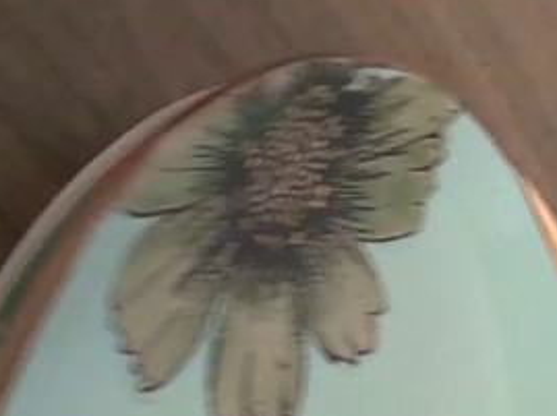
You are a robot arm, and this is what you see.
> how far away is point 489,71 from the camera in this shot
29.4 centimetres.
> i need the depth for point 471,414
20.3 centimetres.
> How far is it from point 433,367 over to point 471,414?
2.0 centimetres.
